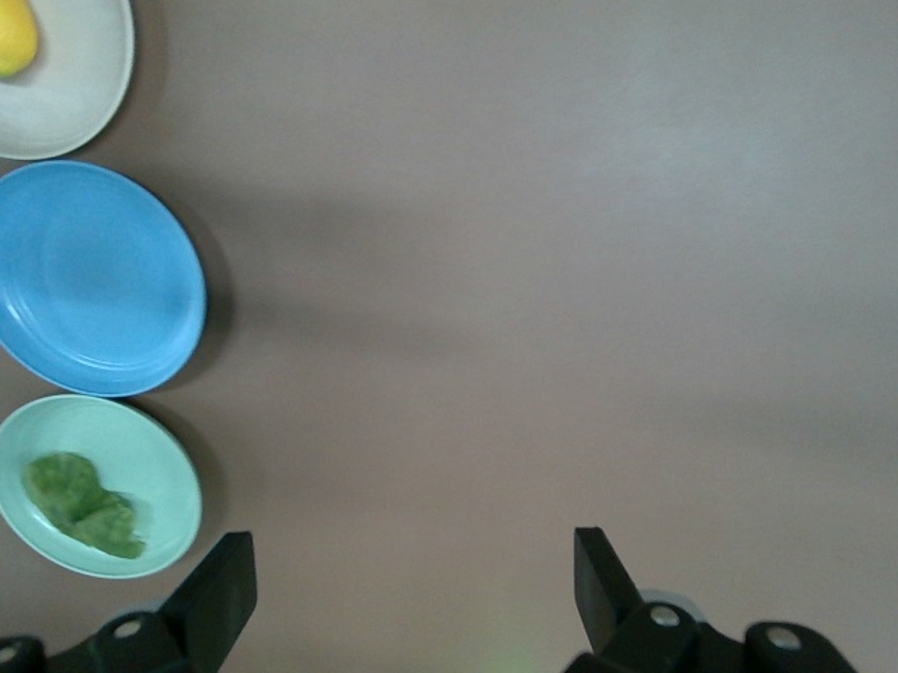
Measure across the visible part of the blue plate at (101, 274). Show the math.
True size ≈ 19.4 cm
Opposite edges: (103, 168), (103, 396)
Size in pixels = 396 - 168 = 228 px
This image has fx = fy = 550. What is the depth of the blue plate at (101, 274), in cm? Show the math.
Depth = focal length · true size / size in pixels = 550 · 19.4 / 228 = 46.8 cm
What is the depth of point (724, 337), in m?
0.459
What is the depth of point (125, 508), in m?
0.524
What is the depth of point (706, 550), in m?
0.522
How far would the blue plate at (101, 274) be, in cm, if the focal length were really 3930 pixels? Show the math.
Depth = focal length · true size / size in pixels = 3930 · 19.4 / 228 = 334.4 cm
